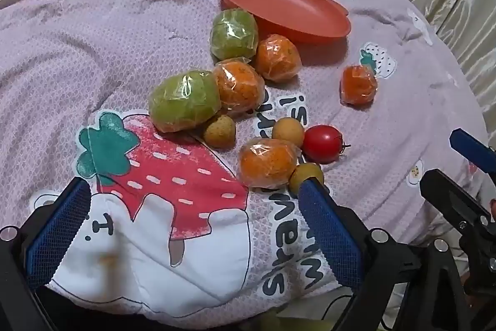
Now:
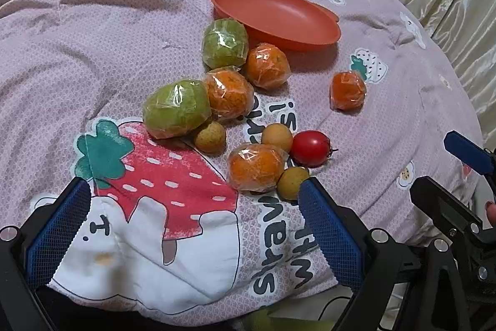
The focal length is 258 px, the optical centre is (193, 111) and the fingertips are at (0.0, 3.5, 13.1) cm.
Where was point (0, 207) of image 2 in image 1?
out of view
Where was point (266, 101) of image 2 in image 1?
[277, 95]
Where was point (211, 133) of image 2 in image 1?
[221, 127]
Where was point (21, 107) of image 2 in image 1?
[20, 99]
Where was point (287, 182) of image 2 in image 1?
[299, 179]
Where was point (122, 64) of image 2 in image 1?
[127, 55]
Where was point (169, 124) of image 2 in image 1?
[178, 117]
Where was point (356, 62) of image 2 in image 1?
[365, 56]
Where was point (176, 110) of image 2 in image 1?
[185, 102]
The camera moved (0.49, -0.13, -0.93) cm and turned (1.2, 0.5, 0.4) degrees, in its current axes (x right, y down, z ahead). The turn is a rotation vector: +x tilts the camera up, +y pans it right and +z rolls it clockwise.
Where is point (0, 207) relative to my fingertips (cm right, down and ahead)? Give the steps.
Match in image 1: out of view, so can't triangulate
Depth by eye ≈ 13.7 cm
Right of the camera ≈ -13.9 cm
Down from the camera ≈ 6.9 cm
Offset = (right, down, depth) - fingertips = (-13.9, 6.9, 13.7) - (0.0, 3.5, 13.1) = (-13.9, 3.4, 0.6) cm
Would the fingertips close on that exact spot? no
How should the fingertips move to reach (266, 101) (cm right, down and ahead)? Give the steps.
Match in image 1: (277, 95)
Lens distortion: small
With the camera's turn undone = (277, 95) rotated by (-1.2, -0.5, -0.4) degrees = (274, 100)
Disparity in x = 274 - 266 = 8 px, too small to triangulate
Depth by eye ≈ 22.5 cm
Right of the camera ≈ 6.6 cm
Down from the camera ≈ -0.9 cm
Offset = (right, down, depth) - fingertips = (6.6, -0.9, 22.5) - (0.0, 3.5, 13.1) = (6.6, -4.4, 9.4) cm
Would the fingertips close on that exact spot? no
